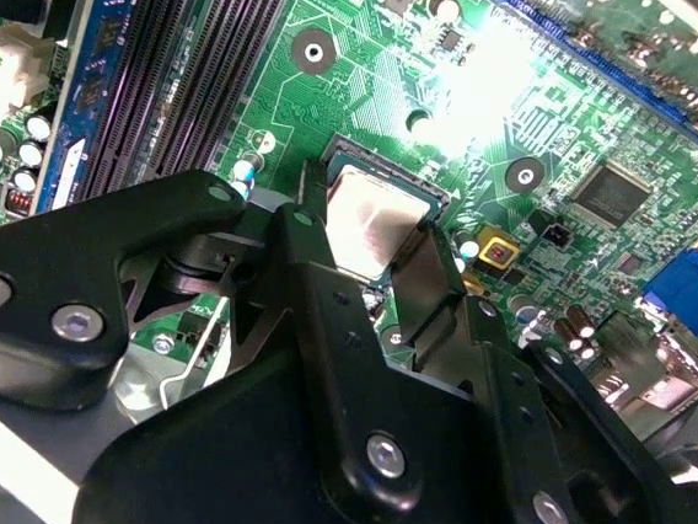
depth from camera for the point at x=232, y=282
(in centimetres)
The point at x=232, y=282 sits about 11.2 centimetres away.
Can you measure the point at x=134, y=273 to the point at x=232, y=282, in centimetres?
I get 2.7 centimetres.
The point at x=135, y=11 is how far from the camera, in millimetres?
I'd say 116 millimetres.
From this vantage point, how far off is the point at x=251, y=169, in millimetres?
That's 142 millimetres.
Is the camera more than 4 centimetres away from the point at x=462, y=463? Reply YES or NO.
YES
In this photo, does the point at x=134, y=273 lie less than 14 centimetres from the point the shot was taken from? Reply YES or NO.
YES
